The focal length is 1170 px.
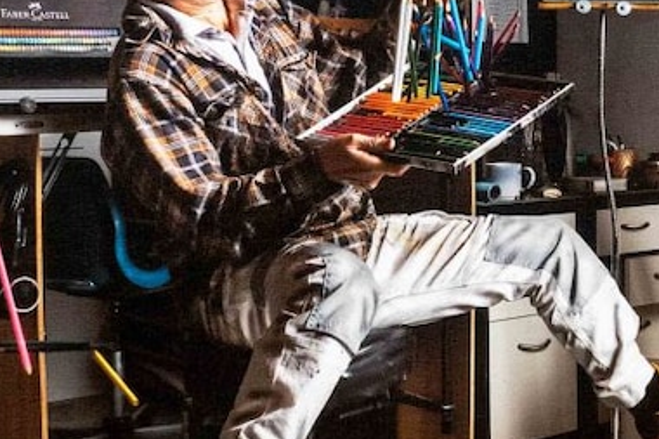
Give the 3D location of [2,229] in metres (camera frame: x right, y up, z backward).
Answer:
(-0.53, -0.02, -1.96)

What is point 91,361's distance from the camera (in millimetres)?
3489

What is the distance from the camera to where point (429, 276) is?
1.90 metres

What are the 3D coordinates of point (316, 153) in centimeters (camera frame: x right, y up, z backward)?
(-2, 9, -167)

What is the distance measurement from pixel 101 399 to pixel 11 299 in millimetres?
1736

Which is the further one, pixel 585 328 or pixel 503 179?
pixel 503 179

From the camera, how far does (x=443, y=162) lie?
1500 millimetres

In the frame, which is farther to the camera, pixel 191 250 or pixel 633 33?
pixel 633 33

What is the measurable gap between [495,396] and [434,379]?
19cm

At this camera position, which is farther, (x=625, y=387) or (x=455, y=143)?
(x=625, y=387)

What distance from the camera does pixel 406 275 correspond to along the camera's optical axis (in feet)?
6.22

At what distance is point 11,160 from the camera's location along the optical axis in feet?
6.41

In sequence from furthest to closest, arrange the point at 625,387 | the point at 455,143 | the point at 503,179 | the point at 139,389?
the point at 139,389, the point at 503,179, the point at 625,387, the point at 455,143

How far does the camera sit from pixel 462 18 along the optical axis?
199cm

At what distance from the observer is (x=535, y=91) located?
181cm

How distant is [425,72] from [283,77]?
0.89ft

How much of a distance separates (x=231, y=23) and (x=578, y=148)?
1.33 metres

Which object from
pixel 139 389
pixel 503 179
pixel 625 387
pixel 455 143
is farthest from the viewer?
pixel 139 389

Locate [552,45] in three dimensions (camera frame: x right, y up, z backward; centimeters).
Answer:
(60, 46, -309)

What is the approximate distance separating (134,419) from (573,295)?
1.47 metres

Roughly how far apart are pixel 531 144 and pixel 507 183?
8.6 inches

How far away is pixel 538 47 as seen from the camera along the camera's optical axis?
3.03 m

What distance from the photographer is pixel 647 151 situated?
116 inches
